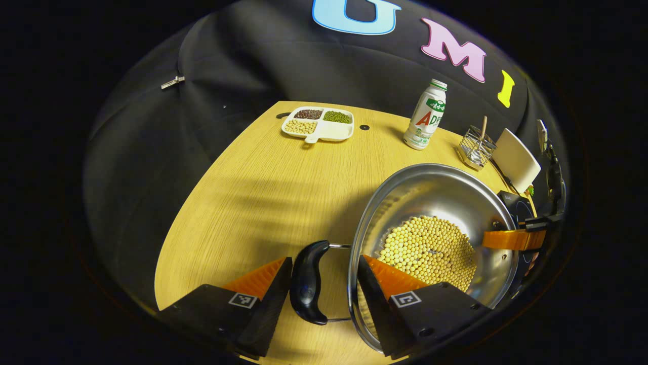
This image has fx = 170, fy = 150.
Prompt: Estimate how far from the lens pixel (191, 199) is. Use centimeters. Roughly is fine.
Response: about 20 centimeters

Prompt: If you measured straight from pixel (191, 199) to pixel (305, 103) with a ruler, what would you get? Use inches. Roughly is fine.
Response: about 19 inches

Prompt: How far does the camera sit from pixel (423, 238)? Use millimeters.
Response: about 184 millimeters

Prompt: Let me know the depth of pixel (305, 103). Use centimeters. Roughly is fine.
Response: about 50 centimeters

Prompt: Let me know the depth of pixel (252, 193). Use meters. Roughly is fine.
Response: about 0.23 meters

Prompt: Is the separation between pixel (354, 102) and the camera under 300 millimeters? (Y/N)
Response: N

